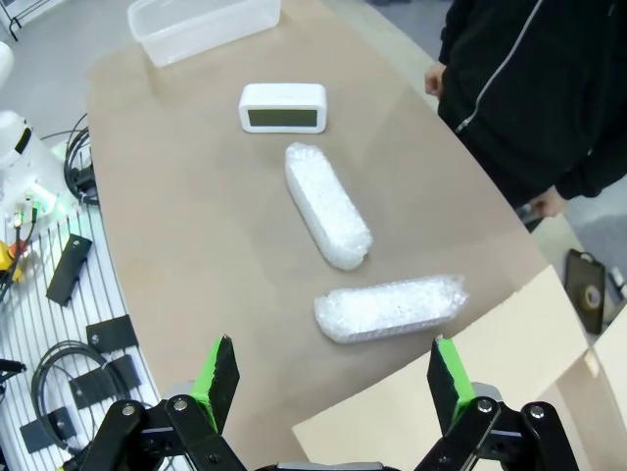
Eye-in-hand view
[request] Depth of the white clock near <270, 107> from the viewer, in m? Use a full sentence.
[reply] From the viewpoint of this photo, the white clock near <270, 107> is 0.510m away.
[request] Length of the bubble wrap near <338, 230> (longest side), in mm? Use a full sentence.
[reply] The estimate for the length of the bubble wrap near <338, 230> is 180mm.
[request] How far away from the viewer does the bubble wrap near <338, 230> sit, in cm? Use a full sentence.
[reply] From where the picture was taken, the bubble wrap near <338, 230> is about 41.9cm away.
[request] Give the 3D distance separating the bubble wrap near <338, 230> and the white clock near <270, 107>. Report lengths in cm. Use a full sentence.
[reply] Between the bubble wrap near <338, 230> and the white clock near <270, 107>, the distance is 23.0cm.
